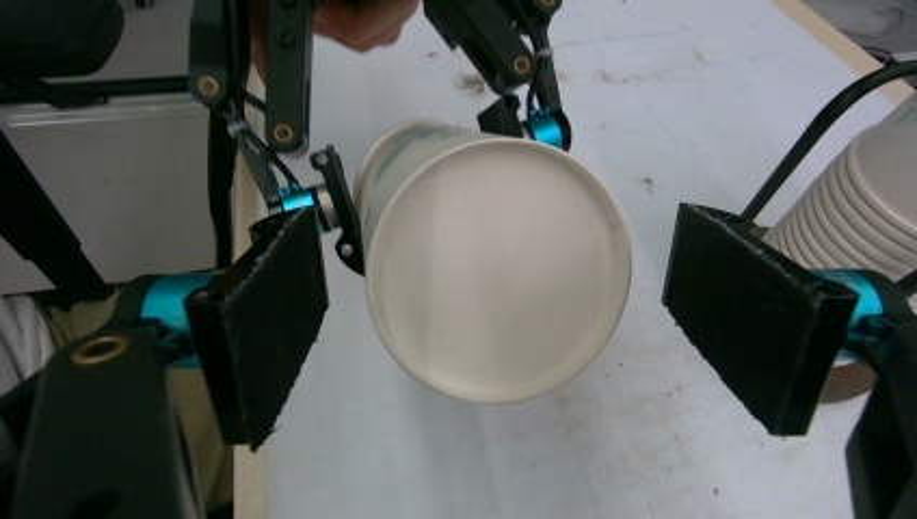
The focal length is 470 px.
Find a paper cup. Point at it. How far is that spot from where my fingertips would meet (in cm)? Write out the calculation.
Where the fingertips would meet: pixel (495, 286), depth ≈ 11.2 cm
Paper cup: pixel (498, 243), depth ≈ 9.6 cm
Ahead = object depth - fingertip depth = 9.6 - 11.2 = -1.6 cm
Right of the fingertips ≈ -0.1 cm
Down from the fingertips ≈ -1.0 cm
Distance = sqrt(ahead^2 + right^2 + down^2) = sqrt((-1.6)^2 + (-0.1)^2 + (-1.0)^2) = 1.9 cm
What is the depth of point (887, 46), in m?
1.674
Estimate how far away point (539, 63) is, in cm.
14.1
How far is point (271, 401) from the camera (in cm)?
8.1
